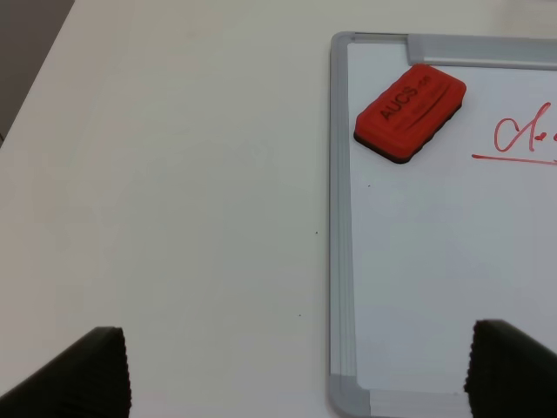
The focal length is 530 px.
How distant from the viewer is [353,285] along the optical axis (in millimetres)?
387

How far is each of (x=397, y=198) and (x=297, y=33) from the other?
245 millimetres

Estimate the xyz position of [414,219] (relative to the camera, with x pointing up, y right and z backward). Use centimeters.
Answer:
(-1.2, 10.9, -42.4)

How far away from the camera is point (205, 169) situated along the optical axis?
45.8 cm

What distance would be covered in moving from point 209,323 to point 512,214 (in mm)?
253

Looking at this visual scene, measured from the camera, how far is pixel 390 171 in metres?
0.456

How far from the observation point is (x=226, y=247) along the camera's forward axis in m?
0.407

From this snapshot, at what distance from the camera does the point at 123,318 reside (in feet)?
1.217

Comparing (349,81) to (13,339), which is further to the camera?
(349,81)

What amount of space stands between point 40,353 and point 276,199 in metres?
0.204

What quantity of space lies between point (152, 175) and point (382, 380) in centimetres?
24.9

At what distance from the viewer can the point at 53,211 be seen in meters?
0.430

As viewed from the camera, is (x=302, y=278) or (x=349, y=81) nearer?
(x=302, y=278)

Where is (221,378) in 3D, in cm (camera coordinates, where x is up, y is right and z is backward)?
(-11.2, -3.7, -34.4)

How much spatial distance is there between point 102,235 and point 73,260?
0.028m

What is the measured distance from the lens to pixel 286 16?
0.601 meters

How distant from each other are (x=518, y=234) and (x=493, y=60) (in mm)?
215

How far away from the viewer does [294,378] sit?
34.5 centimetres

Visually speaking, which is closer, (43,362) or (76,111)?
(43,362)

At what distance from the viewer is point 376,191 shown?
0.443 m

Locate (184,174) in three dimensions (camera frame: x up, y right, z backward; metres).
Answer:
(0.026, -0.080, -0.455)
